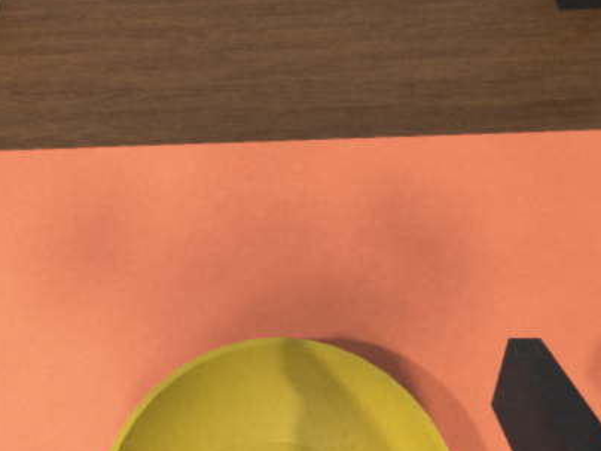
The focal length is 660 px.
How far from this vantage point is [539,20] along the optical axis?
1828 millimetres

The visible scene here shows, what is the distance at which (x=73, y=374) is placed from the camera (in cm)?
29.8

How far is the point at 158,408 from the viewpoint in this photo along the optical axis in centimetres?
25.2

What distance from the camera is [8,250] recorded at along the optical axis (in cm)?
33.8

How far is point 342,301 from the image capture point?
0.319 meters

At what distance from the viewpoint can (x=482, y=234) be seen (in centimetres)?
34.0

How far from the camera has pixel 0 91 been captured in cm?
171.2

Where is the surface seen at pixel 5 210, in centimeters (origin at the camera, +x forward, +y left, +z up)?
(35.3, 16.2, 0.8)

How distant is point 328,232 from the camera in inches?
13.46

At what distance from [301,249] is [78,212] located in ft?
0.404

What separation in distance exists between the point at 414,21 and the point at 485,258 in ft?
5.329

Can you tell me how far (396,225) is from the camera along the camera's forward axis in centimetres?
34.4

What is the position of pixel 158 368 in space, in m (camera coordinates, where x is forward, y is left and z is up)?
(0.299, 0.065, -0.065)

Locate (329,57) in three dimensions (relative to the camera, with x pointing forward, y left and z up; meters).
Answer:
(1.761, -0.076, 0.443)
